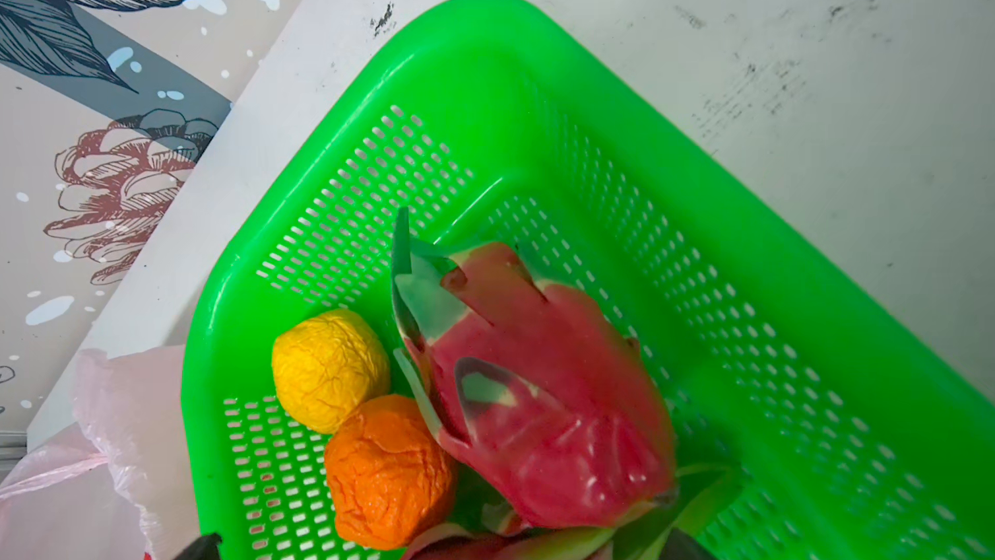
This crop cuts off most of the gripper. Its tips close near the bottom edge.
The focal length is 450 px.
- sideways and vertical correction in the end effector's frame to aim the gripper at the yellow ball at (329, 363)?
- To line the gripper up with the yellow ball at (329, 363) in its own frame, it should move 0.063 m to the left and 0.055 m down.
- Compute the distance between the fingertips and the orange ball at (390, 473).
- The orange ball at (390, 473) is 0.121 m away.
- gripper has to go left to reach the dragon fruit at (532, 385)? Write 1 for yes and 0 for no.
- 0
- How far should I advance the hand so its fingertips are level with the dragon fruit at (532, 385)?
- The dragon fruit at (532, 385): 0.052 m.
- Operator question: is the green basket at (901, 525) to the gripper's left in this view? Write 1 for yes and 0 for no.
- 0
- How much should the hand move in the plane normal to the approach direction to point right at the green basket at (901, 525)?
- The gripper should go 0.134 m to the right and 0.024 m down.
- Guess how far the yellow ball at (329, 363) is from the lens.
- It's roughly 0.254 m from the lens.
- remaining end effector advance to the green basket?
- Still 0.025 m.
